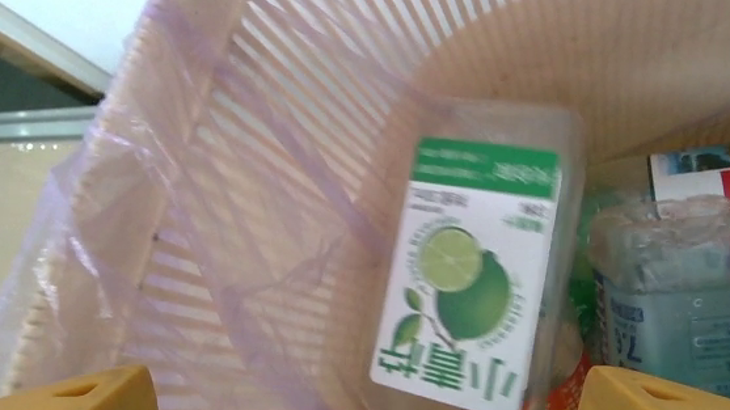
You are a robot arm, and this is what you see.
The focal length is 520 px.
If the photo is rotated 180 degrees, on which side of the blue-label bottle located at column 688, row 299 does the white-green lime-label bottle located at column 472, row 286 appear, right or left? -> Right
If this photo were flipped left-to-right, on which side would the blue-label bottle located at column 688, row 299 appear, right or left? -> Left
Splitting the photo down the middle, which half would be safe to throw away if the part of the bin located at column 210, row 233 is needed, right or left? -> Right
